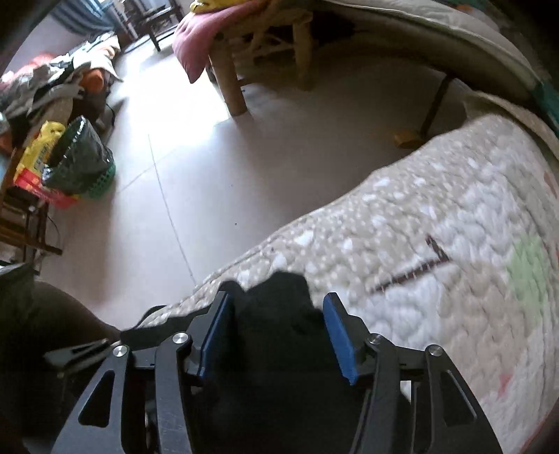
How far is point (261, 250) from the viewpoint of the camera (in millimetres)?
180

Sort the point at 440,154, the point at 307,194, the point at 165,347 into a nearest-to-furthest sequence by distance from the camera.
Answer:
the point at 165,347 → the point at 440,154 → the point at 307,194

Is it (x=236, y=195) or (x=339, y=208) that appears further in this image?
(x=236, y=195)

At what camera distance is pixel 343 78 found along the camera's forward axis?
592 millimetres

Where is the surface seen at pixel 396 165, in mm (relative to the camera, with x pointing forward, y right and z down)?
(188, 125, -78)

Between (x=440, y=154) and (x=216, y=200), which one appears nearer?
(x=440, y=154)

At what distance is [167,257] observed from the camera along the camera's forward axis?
1.681 feet

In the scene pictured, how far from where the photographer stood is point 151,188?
57.5 cm

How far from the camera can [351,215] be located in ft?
0.528

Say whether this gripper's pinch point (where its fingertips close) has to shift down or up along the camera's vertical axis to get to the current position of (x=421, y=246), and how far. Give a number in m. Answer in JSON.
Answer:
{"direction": "up", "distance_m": 0.033}

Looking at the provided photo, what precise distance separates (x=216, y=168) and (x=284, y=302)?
1.688 feet

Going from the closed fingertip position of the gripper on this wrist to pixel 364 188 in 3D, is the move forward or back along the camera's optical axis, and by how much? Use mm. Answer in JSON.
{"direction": "forward", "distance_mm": 54}

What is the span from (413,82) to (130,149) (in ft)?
3.846

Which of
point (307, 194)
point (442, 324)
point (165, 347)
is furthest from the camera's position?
point (307, 194)

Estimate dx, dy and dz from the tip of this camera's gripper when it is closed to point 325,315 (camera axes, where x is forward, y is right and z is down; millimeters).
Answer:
(-21, 25, 4)

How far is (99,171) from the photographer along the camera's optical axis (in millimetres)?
533

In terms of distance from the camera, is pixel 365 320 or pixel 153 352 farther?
pixel 365 320

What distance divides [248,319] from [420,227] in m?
0.131

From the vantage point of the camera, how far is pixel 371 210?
154mm

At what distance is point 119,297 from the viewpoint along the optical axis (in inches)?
19.96

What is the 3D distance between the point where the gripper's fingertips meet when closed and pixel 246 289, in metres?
0.032

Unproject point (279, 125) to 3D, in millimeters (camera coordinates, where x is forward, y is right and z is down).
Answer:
(563, 9, -337)

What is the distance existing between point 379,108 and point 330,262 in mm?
666

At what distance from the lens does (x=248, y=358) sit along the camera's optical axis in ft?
0.348

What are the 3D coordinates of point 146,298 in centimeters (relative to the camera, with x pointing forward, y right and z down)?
(49.5, -35.3, 15.8)

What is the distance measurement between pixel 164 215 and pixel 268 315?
0.533 meters

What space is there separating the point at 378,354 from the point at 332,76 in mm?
857
